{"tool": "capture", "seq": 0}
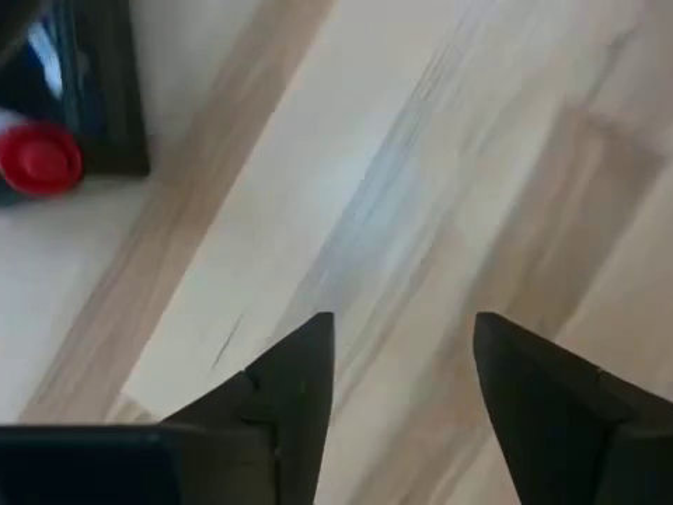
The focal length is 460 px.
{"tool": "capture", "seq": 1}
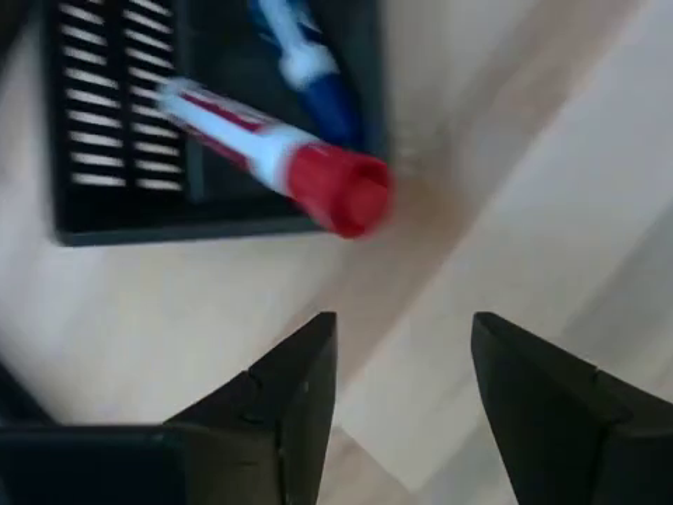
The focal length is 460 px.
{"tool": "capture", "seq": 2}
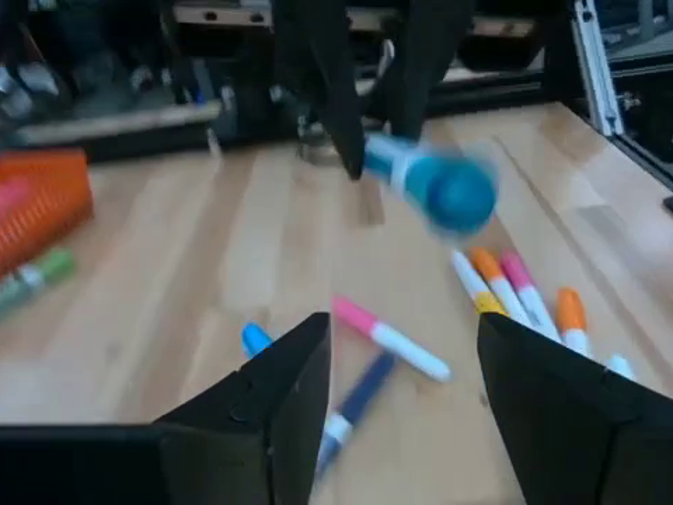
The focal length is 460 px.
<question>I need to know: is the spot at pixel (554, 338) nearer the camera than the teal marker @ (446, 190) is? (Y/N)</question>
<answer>N</answer>
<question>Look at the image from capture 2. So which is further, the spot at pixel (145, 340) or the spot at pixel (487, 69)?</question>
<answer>spot at pixel (145, 340)</answer>
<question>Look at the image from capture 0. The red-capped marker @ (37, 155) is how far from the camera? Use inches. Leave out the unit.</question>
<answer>5.1</answer>
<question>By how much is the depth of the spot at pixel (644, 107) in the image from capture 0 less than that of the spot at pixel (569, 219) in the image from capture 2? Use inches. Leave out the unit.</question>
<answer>7.6</answer>
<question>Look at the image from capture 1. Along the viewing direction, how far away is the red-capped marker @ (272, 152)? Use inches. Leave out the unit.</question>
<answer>4.5</answer>
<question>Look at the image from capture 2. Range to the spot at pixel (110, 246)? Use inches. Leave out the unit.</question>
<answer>16.4</answer>
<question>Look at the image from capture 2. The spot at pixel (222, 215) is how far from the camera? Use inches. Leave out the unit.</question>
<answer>17.0</answer>
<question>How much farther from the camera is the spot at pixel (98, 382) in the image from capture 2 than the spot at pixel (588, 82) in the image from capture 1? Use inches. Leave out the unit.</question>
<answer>5.8</answer>
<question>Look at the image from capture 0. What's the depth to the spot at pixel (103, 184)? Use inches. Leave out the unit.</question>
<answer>7.6</answer>
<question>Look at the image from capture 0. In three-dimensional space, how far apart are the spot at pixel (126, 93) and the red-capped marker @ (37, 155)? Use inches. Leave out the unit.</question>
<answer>2.5</answer>
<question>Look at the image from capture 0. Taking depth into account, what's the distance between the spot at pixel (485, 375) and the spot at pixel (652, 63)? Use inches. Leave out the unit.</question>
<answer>4.8</answer>
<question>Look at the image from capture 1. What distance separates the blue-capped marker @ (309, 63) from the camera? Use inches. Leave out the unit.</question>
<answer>5.9</answer>
